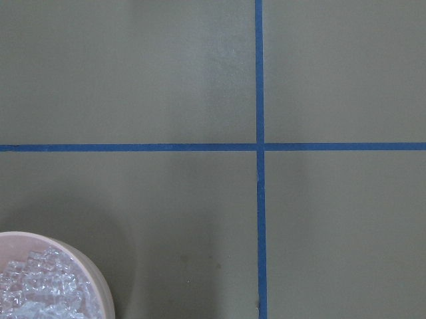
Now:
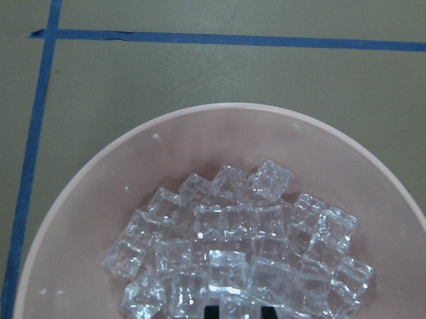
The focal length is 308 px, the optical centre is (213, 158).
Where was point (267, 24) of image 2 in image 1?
[106, 135]
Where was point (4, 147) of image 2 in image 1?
out of view
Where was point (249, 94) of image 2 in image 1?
[88, 188]
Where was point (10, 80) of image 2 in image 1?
out of view
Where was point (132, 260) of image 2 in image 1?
out of view
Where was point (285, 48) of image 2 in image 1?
[116, 153]
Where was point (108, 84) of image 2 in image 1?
[0, 183]
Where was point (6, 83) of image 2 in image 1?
out of view
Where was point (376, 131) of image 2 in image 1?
[171, 213]
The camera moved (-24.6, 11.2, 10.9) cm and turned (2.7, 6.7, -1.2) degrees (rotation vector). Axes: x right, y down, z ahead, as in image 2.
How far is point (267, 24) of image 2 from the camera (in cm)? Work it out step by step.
In image 1: (106, 135)
Lens distortion: small
Corrected for the turn = (106, 135) rotated by (-2.7, -6.7, 1.2) degrees = (64, 146)
Shift in x = 64 − 267 = -203 px
Pixels from centre = 64 − 213 = -149 px
Depth = (focal length × move right − pixels from centre × move ahead) / shift = (308 × (-24.6) − (-149) × 10.9) / (-203) = (-7576.8 − (-1624.1)) / (-203) = -5952.7 / (-203) = 29.3 cm
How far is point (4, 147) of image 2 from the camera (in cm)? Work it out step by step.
In image 1: out of view, so can't triangulate
Depth ≈ 25.2 cm
